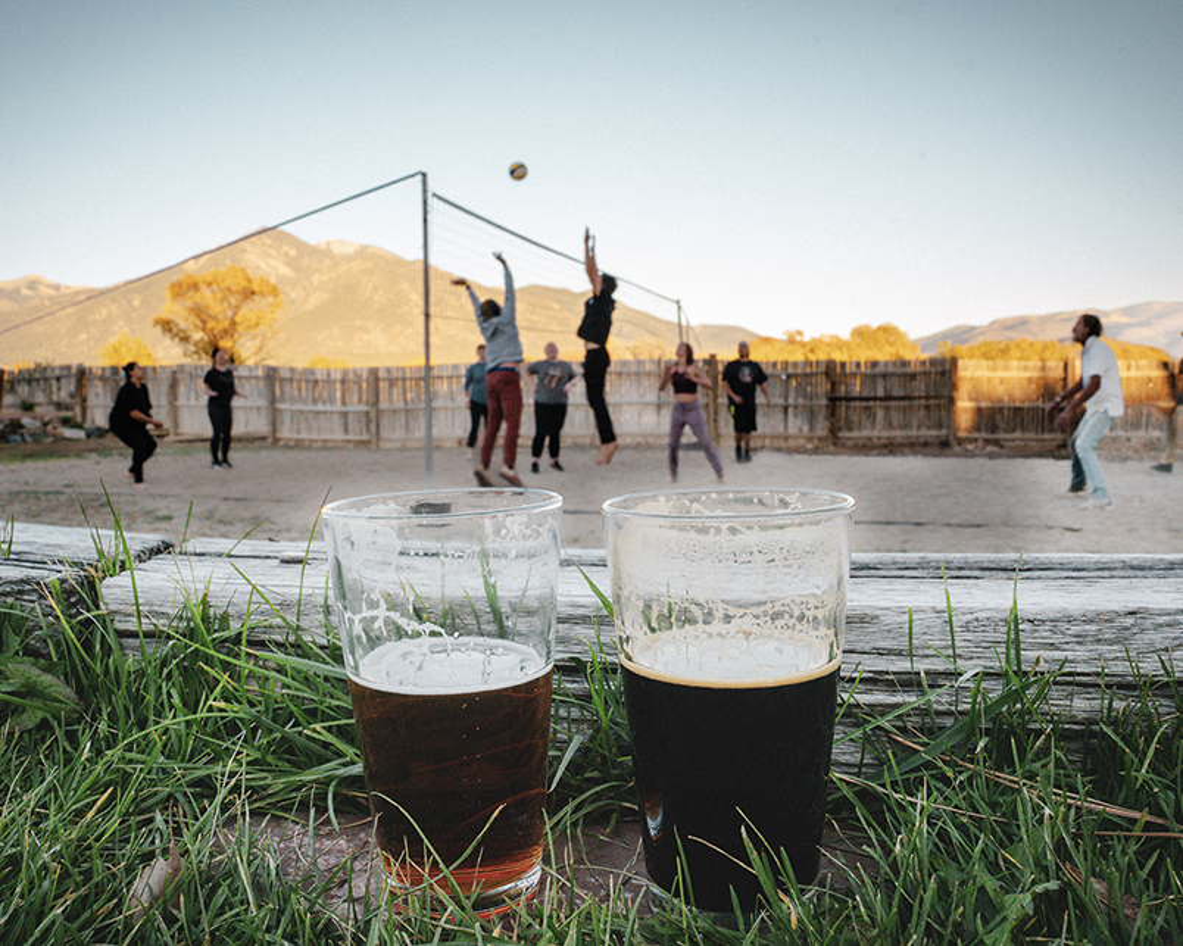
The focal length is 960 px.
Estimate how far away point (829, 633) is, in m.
0.34
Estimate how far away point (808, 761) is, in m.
0.33
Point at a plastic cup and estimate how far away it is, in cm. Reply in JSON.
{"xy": [452, 678], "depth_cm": 34.1}
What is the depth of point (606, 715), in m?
0.45
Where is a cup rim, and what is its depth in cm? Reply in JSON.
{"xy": [729, 517], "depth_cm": 31.3}
